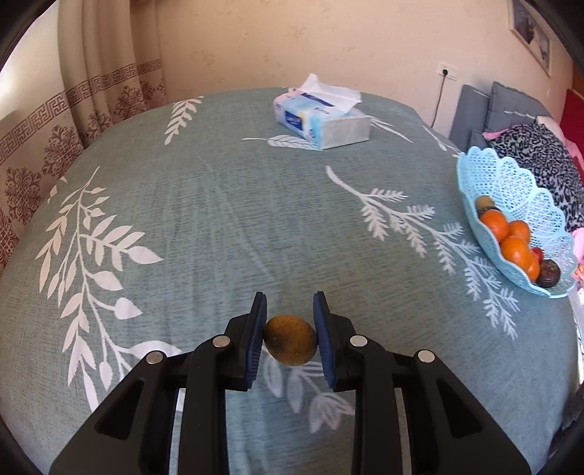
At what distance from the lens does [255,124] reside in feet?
1.044

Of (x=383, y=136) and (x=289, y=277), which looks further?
(x=383, y=136)

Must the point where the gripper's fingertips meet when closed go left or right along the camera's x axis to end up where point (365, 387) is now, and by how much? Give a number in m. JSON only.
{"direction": "right", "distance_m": 0.023}

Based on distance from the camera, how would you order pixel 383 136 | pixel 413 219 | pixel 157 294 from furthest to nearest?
pixel 383 136, pixel 413 219, pixel 157 294

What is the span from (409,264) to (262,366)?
136mm

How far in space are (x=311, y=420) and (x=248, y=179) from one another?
0.712 feet

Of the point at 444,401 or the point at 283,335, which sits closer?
the point at 444,401

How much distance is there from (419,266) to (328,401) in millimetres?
126

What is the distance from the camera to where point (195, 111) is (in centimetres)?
34.1

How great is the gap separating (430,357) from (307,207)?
16.3 cm

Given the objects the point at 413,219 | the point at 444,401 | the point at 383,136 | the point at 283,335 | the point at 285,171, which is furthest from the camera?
the point at 383,136

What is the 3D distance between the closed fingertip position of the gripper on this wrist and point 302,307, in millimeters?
19

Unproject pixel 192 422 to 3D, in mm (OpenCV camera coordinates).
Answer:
(-25, 48, 41)

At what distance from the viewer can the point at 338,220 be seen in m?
0.194

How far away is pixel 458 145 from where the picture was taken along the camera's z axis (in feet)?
3.524

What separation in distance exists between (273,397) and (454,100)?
66.08 inches

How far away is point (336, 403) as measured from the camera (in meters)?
0.105

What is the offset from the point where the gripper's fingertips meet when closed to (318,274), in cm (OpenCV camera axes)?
(2.2, -1.1, 3.1)

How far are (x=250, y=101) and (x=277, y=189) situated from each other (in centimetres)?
25.7

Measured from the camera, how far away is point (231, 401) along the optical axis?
104mm

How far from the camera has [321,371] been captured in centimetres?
11.8

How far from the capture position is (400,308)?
14.2 centimetres

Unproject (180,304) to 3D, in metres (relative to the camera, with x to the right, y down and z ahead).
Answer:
(-0.077, 0.045, 0.142)

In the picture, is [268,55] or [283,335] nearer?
[283,335]

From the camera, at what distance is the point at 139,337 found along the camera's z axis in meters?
0.122

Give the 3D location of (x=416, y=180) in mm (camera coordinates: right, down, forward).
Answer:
(158, -76, 241)

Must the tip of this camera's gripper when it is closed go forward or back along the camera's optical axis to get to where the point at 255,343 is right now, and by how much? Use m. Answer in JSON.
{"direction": "back", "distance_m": 0.045}
